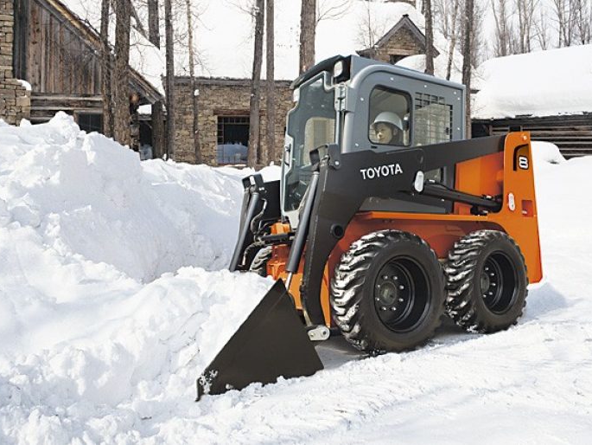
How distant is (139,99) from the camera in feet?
66.5

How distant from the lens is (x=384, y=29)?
27856mm

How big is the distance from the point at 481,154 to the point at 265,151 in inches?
759

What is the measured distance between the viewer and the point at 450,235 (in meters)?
5.54

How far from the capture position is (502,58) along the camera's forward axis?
35.4 meters

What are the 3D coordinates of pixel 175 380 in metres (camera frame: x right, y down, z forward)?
(-0.74, 0.96, 3.60)

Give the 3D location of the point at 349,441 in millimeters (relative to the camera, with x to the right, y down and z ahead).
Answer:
(267, 1086, 2937)

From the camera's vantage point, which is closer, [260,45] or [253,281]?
[253,281]

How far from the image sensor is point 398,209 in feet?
16.8

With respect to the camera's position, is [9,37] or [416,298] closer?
[416,298]

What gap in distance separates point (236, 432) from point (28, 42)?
59.2 feet

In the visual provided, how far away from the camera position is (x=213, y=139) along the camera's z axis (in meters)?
24.6

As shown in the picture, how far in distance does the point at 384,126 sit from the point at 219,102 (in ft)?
66.8

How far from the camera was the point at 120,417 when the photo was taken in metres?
3.08

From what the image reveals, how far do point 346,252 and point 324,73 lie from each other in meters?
1.69

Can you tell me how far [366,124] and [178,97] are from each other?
2026 centimetres

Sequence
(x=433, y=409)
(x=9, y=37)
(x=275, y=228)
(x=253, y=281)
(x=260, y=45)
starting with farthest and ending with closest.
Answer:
(x=260, y=45) → (x=9, y=37) → (x=275, y=228) → (x=253, y=281) → (x=433, y=409)

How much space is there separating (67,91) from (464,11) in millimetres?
17356

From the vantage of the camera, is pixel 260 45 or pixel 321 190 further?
pixel 260 45

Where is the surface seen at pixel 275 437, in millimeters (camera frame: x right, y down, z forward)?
(-105, 1091, 2997)

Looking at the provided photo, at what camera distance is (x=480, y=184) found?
576 cm

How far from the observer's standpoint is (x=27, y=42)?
1793cm

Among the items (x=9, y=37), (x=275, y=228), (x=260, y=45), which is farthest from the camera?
(x=260, y=45)
